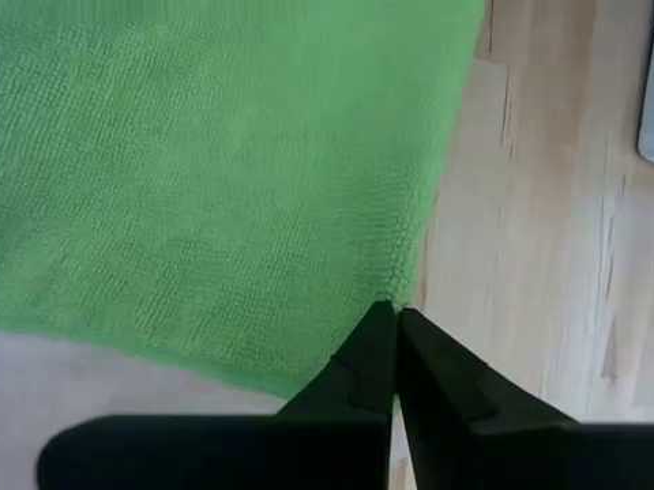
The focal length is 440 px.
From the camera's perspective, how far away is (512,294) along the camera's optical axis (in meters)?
0.236

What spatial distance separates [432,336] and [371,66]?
4.40 inches

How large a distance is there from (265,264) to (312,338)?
30 mm

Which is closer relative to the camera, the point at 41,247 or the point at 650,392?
the point at 41,247

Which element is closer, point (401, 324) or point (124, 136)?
point (401, 324)

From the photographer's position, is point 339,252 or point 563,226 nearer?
point 339,252

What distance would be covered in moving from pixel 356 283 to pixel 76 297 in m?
0.090

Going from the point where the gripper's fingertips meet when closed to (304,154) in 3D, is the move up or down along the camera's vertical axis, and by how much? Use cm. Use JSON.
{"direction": "up", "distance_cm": 5.1}

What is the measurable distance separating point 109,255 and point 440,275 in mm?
147

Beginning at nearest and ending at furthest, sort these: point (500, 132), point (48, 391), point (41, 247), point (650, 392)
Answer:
point (41, 247)
point (48, 391)
point (500, 132)
point (650, 392)

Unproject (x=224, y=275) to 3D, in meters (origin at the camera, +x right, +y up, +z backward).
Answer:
(-0.035, -0.011, -0.153)

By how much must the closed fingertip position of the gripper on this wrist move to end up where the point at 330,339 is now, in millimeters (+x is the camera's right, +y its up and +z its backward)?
(-16, -13, -40)

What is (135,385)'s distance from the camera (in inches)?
6.66

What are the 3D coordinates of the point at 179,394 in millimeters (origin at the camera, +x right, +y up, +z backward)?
(-56, -57, -170)

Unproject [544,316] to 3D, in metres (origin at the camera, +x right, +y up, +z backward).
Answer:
(0.126, -0.041, -0.247)

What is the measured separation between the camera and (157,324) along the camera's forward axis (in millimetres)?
151

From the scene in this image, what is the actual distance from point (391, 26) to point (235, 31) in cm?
5.6

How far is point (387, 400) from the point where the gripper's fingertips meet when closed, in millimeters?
47

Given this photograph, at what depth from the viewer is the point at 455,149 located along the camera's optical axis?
212mm

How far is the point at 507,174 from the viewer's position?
8.85 inches

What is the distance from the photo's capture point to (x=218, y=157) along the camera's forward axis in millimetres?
155

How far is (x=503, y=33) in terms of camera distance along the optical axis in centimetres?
21.3

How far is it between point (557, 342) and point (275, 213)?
196mm

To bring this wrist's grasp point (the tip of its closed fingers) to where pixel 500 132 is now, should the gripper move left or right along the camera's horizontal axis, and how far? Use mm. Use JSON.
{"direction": "right", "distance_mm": 72}

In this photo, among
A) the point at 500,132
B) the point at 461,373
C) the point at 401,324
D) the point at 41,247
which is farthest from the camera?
the point at 500,132

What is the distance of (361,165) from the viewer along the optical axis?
0.156 m

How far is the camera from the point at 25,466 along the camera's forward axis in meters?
0.166
